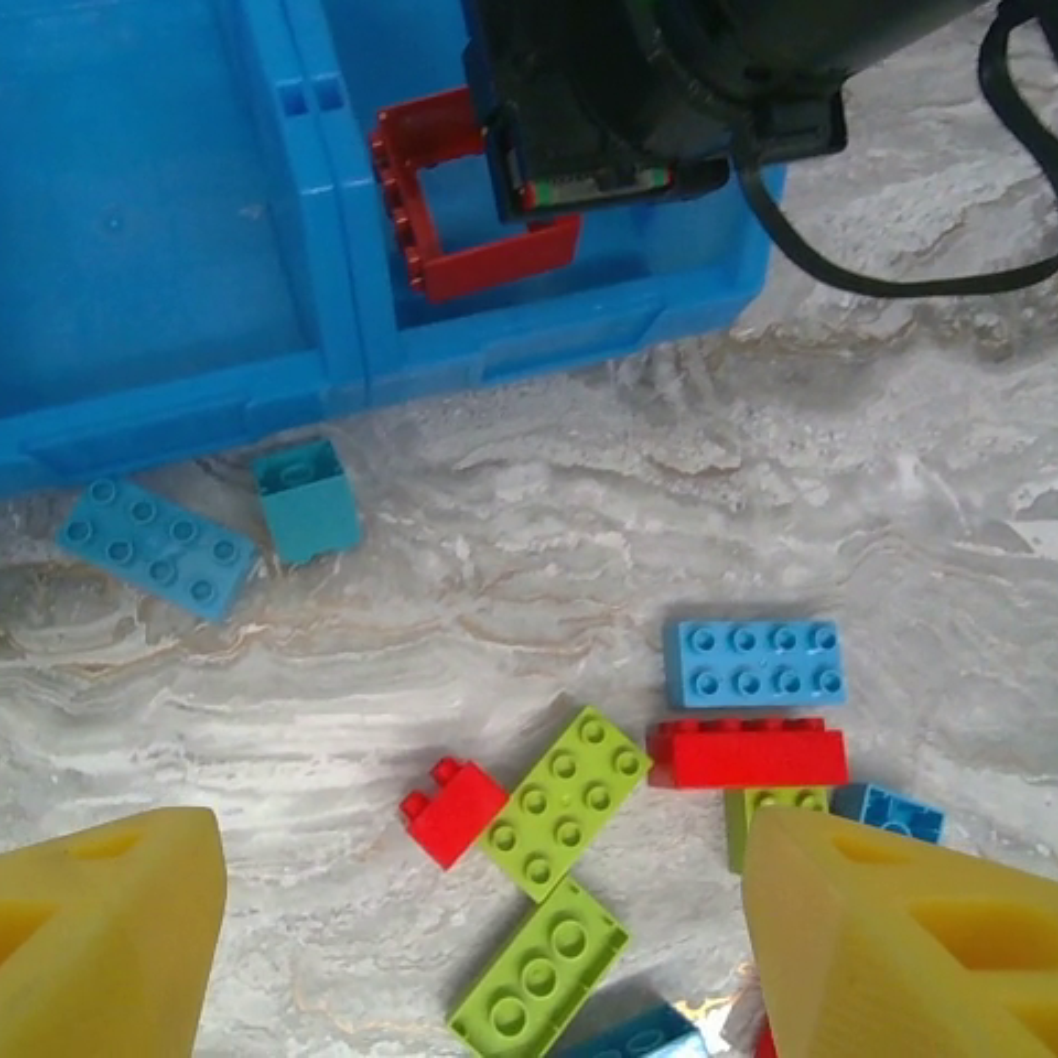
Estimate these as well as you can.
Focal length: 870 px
Question: Suppose a robot must pull the red brick seen at <748, 754>, not push it, so it lines up with the image centre. Which side of the red brick seen at <748, 754> should the gripper hold, left or right?
[A] right
[B] left
Answer: B

Question: Suppose the image is mirrored across its vertical midline. Is the red brick seen at <748, 754> then left or right of centre?
[A] left
[B] right
Answer: A

